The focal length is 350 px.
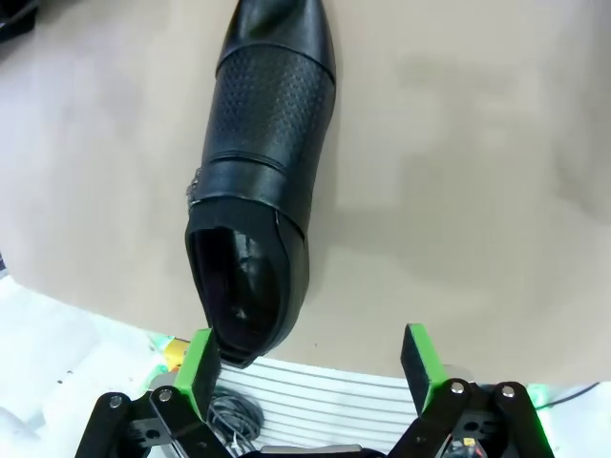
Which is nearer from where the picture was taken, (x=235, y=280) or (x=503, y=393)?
(x=503, y=393)

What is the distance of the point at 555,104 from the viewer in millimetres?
187

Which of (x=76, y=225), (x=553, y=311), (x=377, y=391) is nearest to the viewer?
(x=553, y=311)

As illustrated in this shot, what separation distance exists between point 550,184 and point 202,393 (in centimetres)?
25.5

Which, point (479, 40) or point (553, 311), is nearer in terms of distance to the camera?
point (479, 40)

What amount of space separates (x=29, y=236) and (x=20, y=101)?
0.661ft

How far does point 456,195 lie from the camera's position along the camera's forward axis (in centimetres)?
23.4

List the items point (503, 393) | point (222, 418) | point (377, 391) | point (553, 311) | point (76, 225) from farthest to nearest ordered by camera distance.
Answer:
1. point (222, 418)
2. point (377, 391)
3. point (76, 225)
4. point (553, 311)
5. point (503, 393)

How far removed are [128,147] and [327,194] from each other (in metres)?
0.20

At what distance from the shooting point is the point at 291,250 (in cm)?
20.0

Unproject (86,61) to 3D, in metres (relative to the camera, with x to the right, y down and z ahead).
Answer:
(-0.225, -0.180, 0.274)

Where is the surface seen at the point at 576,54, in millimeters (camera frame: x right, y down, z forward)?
(193, -130, 166)

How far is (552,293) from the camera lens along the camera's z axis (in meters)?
0.24

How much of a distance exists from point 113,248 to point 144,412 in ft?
1.03

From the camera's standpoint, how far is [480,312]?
0.26 m

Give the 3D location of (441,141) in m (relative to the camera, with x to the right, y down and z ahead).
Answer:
(0.095, -0.066, 0.223)

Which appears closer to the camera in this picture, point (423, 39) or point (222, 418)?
point (423, 39)

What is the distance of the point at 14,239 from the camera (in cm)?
42.5

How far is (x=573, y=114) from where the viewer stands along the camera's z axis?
18.4 centimetres

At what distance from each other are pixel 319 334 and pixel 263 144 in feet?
0.63

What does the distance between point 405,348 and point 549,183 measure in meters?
0.18

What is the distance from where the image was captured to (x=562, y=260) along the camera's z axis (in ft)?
0.74

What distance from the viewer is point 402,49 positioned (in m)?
0.21
